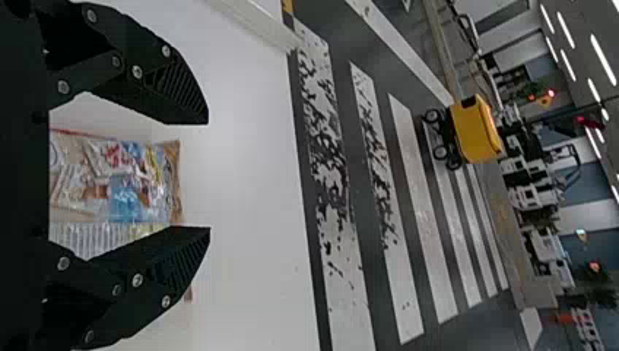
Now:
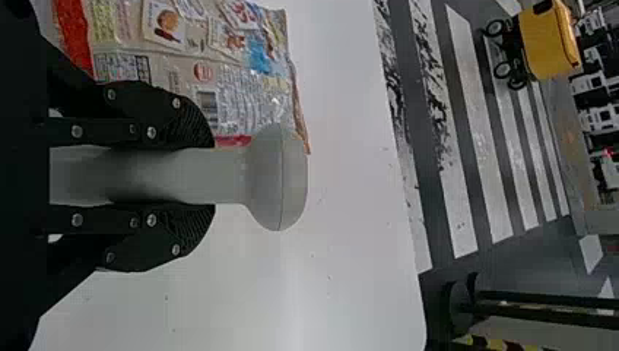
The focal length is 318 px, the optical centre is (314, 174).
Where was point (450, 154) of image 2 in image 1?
[394, 232]
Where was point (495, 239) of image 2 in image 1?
[441, 319]
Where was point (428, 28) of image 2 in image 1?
[372, 114]
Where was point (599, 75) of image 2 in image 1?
[520, 159]
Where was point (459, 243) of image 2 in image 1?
[404, 326]
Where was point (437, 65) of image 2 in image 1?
[381, 146]
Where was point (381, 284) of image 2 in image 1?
out of view
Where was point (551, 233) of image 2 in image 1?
[492, 308]
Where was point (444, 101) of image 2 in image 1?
[388, 181]
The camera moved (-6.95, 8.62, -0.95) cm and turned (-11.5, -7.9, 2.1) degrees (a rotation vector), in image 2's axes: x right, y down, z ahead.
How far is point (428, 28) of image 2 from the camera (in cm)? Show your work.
Same point in image 1: (372, 114)
Lens distortion: small
Corrected for the turn = (372, 114) rotated by (11.5, 7.9, -2.1) degrees = (420, 37)
Shift in y = 37 − 28 = 9 px, too small to triangulate
Depth ≈ 260.5 cm
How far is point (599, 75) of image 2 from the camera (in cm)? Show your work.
Same point in image 1: (520, 159)
Lens distortion: small
Corrected for the turn = (520, 159) rotated by (11.5, 7.9, -2.1) degrees = (596, 78)
Shift in x = 596 − 599 = -3 px, too small to triangulate
Depth ≈ 675.2 cm
